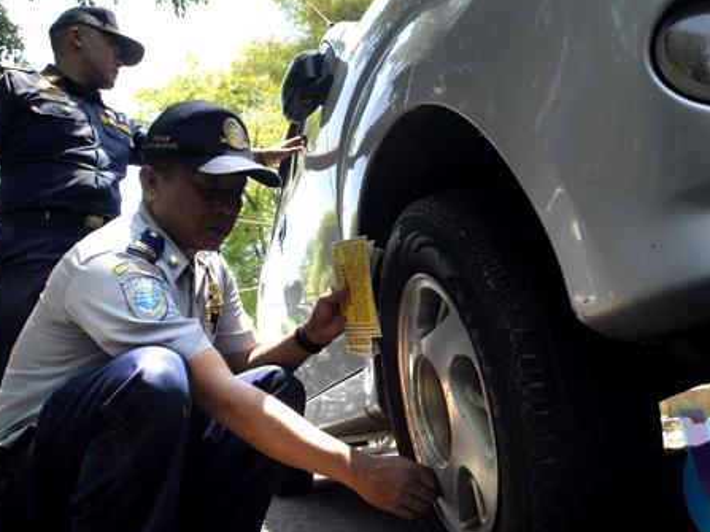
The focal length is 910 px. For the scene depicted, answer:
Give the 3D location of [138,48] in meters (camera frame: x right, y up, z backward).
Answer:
(-0.72, 0.72, -3.08)

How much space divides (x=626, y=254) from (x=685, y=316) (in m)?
0.11

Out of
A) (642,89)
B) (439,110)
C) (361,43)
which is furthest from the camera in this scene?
(361,43)

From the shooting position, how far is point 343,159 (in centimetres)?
213

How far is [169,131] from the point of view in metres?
2.07

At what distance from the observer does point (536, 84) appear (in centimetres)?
127

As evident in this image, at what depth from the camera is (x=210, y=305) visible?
2395 mm

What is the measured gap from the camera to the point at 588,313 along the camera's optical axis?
4.02ft

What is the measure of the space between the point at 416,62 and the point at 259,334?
237cm

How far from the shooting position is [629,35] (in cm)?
116

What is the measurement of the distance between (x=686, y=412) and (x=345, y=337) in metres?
0.84

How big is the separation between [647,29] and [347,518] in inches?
84.4

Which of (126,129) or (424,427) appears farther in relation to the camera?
(126,129)

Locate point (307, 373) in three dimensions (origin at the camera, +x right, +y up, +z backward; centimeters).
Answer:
(-15, -35, -295)

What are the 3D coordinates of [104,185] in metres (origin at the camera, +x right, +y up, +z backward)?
(-0.77, 0.25, -2.86)

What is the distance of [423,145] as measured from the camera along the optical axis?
1767 mm

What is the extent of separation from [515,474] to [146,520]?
83 centimetres

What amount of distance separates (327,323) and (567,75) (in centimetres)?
114

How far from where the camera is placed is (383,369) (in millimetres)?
1952

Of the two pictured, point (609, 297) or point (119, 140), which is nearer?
point (609, 297)

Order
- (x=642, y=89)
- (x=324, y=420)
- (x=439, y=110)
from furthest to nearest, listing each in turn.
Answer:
(x=324, y=420) > (x=439, y=110) > (x=642, y=89)

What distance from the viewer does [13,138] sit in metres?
2.84

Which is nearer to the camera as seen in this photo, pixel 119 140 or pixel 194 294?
pixel 194 294
